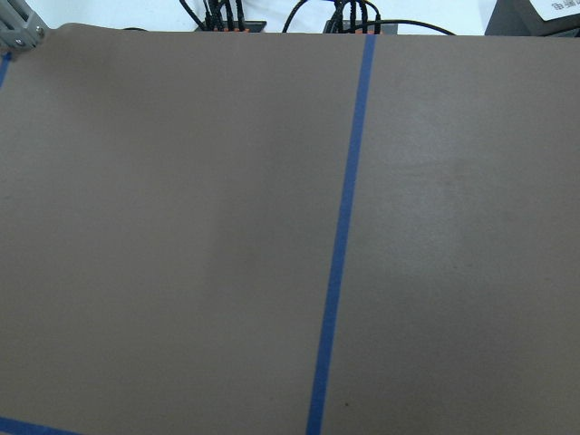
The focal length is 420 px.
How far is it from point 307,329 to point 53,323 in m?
0.212

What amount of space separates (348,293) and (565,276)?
161 millimetres

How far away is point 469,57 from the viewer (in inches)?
15.49

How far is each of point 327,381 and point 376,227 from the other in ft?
0.414

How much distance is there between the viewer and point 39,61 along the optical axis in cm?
46.7

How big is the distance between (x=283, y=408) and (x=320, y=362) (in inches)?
1.64

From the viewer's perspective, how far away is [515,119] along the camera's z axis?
0.363 meters

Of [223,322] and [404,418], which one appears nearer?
[404,418]

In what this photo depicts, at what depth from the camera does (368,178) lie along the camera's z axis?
36.0 cm

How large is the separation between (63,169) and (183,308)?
0.193 meters

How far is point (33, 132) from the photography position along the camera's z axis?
42.9 cm

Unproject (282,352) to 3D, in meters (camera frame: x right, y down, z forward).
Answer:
(-0.006, 0.103, 0.316)

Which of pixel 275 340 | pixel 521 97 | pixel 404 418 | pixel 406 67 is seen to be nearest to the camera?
pixel 404 418

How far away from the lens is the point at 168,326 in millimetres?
335

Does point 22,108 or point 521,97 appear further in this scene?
point 22,108

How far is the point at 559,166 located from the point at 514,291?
0.379 ft

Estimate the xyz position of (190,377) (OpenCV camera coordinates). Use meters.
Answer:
(-0.076, 0.123, 0.317)

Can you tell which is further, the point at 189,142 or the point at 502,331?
the point at 189,142

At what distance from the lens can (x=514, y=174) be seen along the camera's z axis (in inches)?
13.57

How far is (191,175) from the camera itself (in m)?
0.385

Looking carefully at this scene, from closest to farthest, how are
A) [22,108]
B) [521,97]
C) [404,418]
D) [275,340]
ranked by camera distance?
[404,418], [275,340], [521,97], [22,108]

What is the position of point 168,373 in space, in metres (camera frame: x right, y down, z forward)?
(-0.094, 0.121, 0.320)

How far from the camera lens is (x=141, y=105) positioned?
42.4 cm
